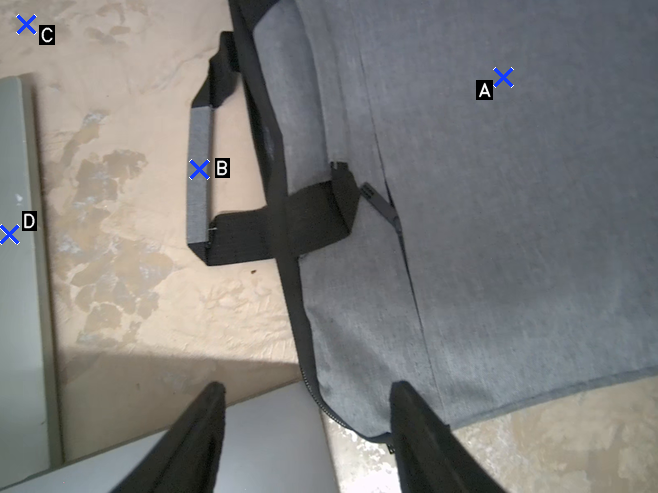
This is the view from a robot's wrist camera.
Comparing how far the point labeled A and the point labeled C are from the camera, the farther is the point labeled C.
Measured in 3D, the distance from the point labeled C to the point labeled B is 235 millimetres.
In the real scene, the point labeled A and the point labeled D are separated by 375 millimetres, point to point.
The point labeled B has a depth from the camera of 208 millimetres.
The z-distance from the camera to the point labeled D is 199 millimetres.
